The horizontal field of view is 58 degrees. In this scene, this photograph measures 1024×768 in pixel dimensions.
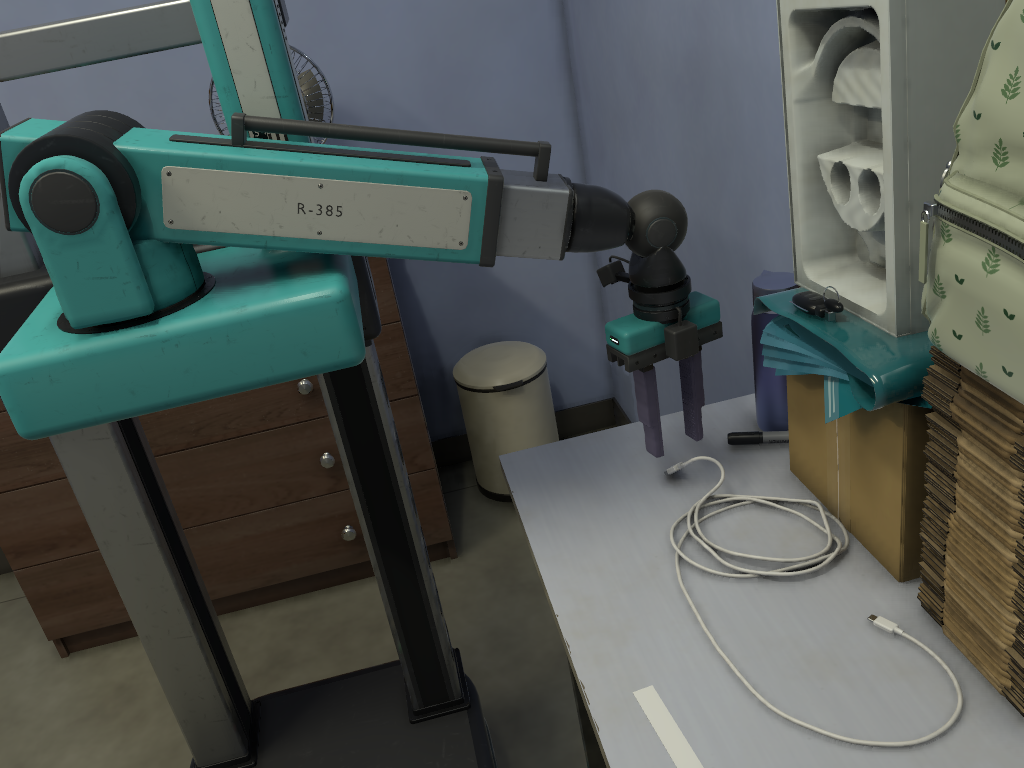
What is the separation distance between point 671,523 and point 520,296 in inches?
60.63

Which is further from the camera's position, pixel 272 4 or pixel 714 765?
pixel 272 4

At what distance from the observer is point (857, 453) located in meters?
0.953

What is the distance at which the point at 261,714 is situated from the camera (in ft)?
5.180

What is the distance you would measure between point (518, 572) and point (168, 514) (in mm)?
1049

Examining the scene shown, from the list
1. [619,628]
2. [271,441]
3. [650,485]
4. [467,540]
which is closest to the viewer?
[619,628]

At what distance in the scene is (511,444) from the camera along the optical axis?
2422 mm

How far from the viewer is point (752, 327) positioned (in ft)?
3.843

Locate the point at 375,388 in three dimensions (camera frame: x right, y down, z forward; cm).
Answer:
(-18.4, 0.6, 125.7)

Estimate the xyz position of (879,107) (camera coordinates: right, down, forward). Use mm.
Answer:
(345, -259, 875)

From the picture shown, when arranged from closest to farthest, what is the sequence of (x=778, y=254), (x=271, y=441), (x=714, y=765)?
(x=714, y=765) < (x=778, y=254) < (x=271, y=441)

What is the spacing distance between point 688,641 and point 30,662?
1.926m

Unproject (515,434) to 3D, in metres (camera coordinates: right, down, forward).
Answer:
(0.009, 0.131, 2.410)

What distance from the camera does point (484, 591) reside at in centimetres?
219.5

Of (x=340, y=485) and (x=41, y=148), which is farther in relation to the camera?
(x=340, y=485)

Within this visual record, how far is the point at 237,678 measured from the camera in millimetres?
1529

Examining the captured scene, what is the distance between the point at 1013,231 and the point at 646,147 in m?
1.305

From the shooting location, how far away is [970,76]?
2.599 feet

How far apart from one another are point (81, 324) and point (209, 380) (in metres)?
0.127

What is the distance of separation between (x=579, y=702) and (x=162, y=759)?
3.719 ft

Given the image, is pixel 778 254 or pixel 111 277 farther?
pixel 778 254

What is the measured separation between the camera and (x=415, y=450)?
7.072 feet

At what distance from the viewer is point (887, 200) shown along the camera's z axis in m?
0.834
